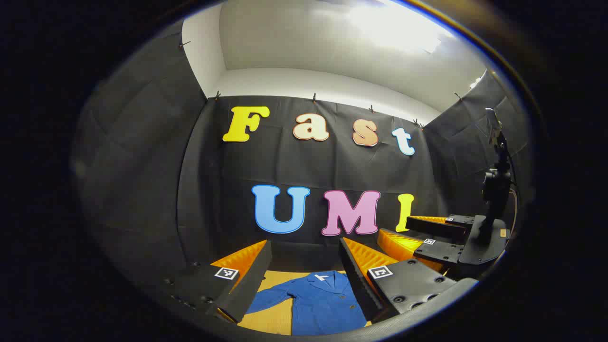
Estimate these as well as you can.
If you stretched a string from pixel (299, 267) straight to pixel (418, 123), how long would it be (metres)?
The distance separating pixel (299, 267) and pixel (418, 123) is roughly 1.563 m.
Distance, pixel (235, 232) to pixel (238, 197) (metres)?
The distance separating pixel (235, 232) and pixel (238, 197) is roughly 0.250 m.
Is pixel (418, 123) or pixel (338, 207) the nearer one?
Of pixel (418, 123) and pixel (338, 207), nearest the camera position is pixel (338, 207).
